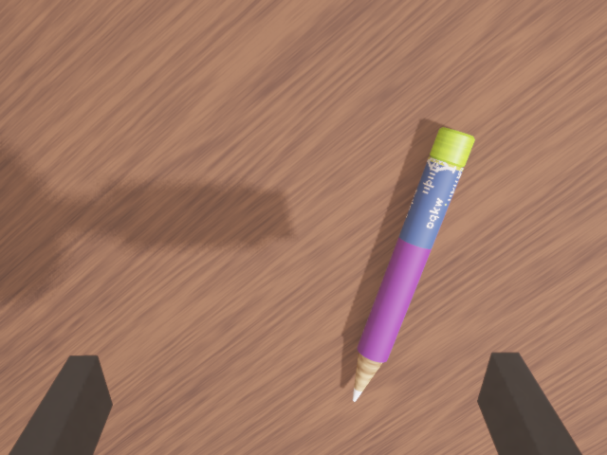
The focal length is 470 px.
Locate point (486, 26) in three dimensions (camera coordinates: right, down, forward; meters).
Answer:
(0.075, -0.083, 0.195)

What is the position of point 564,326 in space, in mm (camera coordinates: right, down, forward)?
(125, 47, 227)

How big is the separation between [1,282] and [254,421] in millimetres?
141

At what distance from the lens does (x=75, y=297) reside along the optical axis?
227mm

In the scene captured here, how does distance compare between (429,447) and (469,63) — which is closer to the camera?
(469,63)

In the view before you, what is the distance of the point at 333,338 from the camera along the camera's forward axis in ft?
0.755

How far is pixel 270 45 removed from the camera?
19.8 cm

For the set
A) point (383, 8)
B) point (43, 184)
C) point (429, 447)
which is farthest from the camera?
point (429, 447)

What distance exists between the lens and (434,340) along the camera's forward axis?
230mm

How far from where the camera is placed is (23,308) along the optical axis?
0.751ft

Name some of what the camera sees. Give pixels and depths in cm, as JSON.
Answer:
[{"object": "marker", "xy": [411, 251], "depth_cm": 20.3}]

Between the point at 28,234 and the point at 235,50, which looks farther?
the point at 28,234

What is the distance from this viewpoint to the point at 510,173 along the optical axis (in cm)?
20.9

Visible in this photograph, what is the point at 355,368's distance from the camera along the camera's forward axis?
23.4cm

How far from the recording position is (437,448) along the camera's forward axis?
0.801ft

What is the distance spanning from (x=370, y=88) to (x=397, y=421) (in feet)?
0.537

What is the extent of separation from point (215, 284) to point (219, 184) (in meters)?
0.048

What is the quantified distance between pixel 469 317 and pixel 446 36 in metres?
0.127
